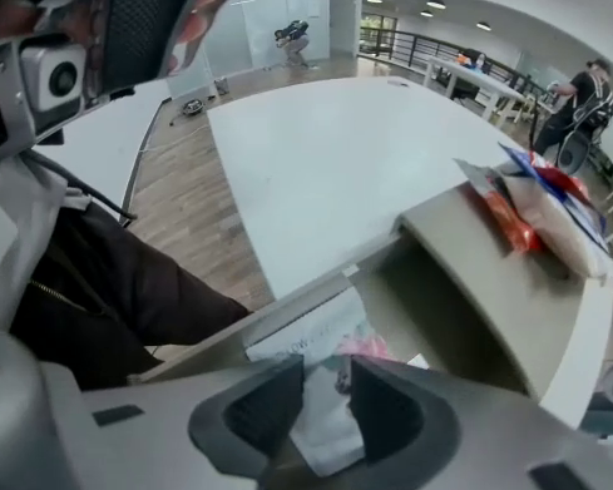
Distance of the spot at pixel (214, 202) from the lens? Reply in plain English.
The spot at pixel (214, 202) sits about 131.4 centimetres away.
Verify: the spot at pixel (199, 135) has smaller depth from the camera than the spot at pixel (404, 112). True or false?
False
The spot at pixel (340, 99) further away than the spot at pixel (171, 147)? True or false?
False
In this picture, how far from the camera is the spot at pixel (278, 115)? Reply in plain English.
30.4 centimetres from the camera.
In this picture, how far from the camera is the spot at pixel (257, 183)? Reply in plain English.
Somewhere near 20.4 centimetres.
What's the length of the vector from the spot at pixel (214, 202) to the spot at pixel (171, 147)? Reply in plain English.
approx 144.2 centimetres
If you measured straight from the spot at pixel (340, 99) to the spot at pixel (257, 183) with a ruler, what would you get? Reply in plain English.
It comes to 28.7 centimetres.
